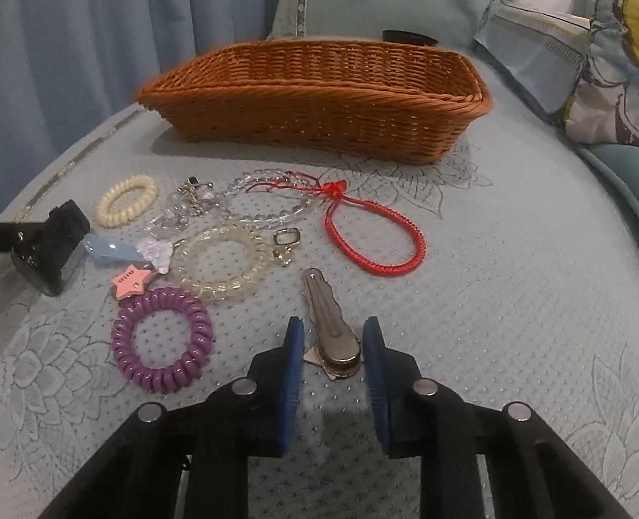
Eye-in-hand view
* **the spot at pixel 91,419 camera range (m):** 0.104
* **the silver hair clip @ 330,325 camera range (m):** 0.128
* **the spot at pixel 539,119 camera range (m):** 0.349
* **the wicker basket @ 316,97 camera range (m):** 0.170
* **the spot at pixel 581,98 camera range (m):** 0.242
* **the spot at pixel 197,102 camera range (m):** 0.199
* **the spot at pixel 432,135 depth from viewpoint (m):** 0.184
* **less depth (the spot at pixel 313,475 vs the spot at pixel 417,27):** spot at pixel 313,475
